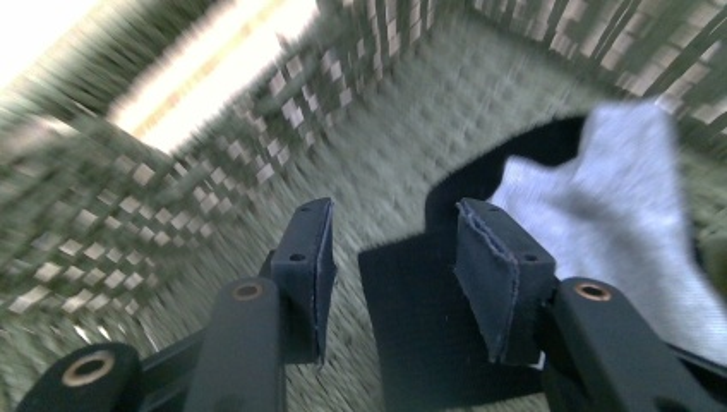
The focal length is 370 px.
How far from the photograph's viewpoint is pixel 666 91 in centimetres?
15.9

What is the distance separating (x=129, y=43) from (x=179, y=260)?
11.5cm

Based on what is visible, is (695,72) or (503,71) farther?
(503,71)

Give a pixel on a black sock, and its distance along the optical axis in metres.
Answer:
(412,316), 0.160 metres

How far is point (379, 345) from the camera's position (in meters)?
0.161

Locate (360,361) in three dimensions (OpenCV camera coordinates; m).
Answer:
(-0.001, 0.070, 0.165)

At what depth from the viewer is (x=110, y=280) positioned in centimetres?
16.0

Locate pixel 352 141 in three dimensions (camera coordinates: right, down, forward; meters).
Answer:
(-0.005, -0.033, 0.195)

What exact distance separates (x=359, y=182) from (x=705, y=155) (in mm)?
152

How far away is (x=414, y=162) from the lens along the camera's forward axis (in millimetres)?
185

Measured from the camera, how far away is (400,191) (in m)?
0.183

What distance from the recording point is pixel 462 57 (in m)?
0.196

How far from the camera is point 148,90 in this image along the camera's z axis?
0.373ft

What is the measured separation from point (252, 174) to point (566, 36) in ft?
0.537

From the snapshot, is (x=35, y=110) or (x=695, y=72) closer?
(x=35, y=110)

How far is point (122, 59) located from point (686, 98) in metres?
0.208

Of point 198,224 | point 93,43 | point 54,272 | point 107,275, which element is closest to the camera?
point 93,43

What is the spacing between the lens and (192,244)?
185mm
